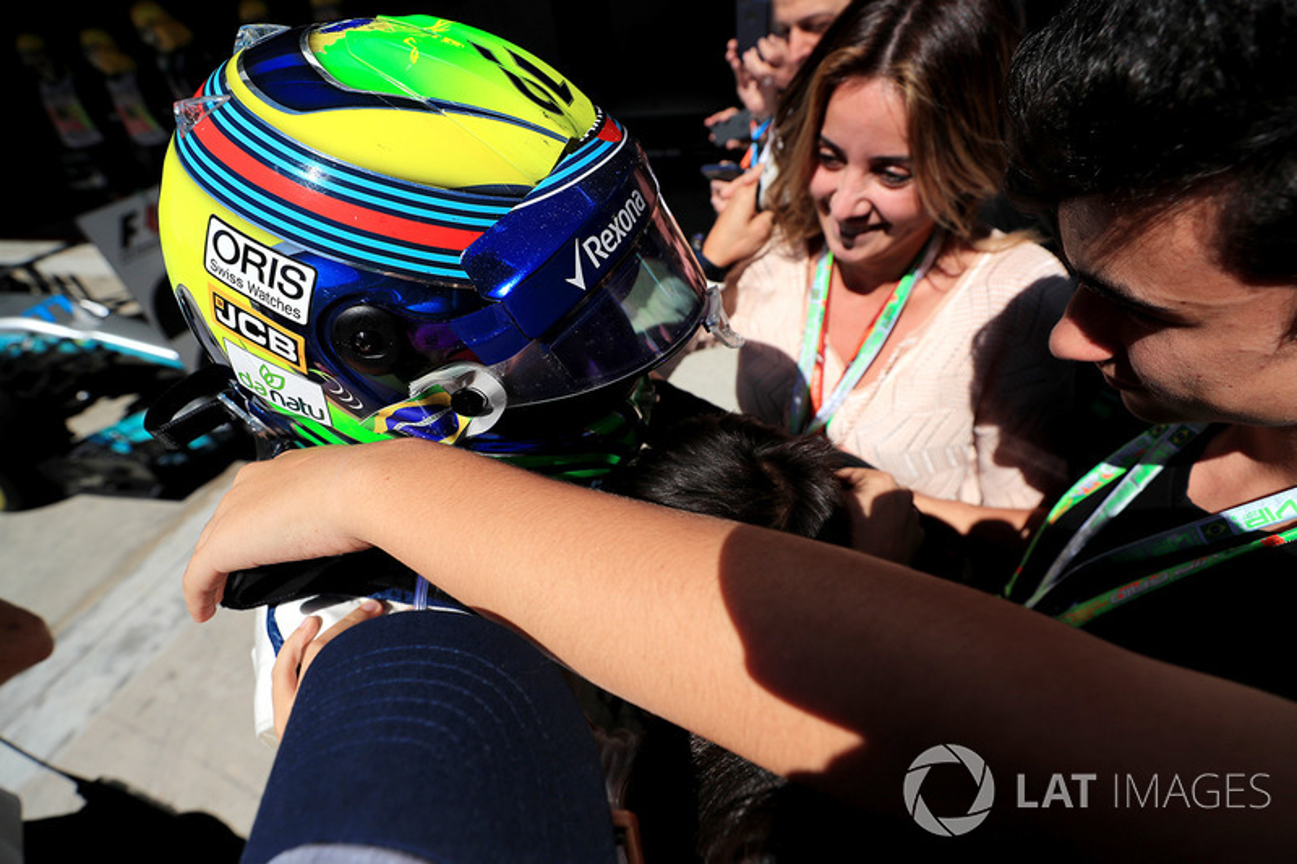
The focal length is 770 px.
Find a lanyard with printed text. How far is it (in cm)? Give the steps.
Position in the image: (863, 352)
Opposite edges: (790, 425), (937, 230)
Size in the image = sqrt((937 - 790)**2 + (425 - 230)**2) = 244 px
Real size ~ 20.9 cm
Distance = focal length * real size / size in the image = 770 * 20.9 / 244 = 66.0 cm
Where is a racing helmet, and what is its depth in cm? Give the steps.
Position in the image: (417, 235)
Opposite edges: (169, 162), (709, 323)
Size in the image = sqrt((709 - 169)**2 + (323 - 162)**2) = 563 px
Real size ~ 30.9 cm
Distance = focal length * real size / size in the image = 770 * 30.9 / 563 = 42.3 cm
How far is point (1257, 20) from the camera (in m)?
0.262
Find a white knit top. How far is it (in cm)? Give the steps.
Position in the image: (933, 376)
Opposite edges: (702, 337), (1069, 406)
Size in the image = sqrt((1069 - 702)**2 + (406 - 337)**2) = 373 px
Real size ~ 30.1 cm
Distance = focal length * real size / size in the image = 770 * 30.1 / 373 = 62.1 cm
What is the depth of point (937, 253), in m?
0.648
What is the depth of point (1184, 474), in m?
0.457
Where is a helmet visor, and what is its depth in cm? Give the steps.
Position in the image: (616, 323)
Opposite edges: (513, 404), (693, 260)
Size in the image = sqrt((693 - 513)**2 + (404 - 260)**2) = 231 px
Real size ~ 13.5 cm
Distance = focal length * real size / size in the image = 770 * 13.5 / 231 = 45.0 cm
